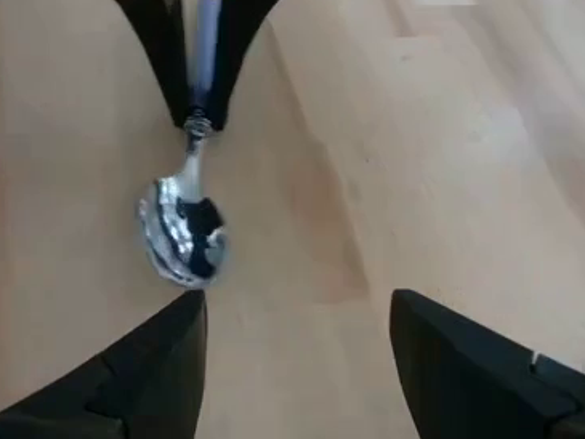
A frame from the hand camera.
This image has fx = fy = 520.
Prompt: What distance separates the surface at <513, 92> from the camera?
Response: 0.275 metres

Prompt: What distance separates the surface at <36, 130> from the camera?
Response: 0.200 metres

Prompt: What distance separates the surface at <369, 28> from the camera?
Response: 0.278 metres

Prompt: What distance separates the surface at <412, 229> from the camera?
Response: 0.215 metres

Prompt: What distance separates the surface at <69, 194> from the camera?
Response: 0.189 metres

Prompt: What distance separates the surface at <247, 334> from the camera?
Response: 0.176 metres

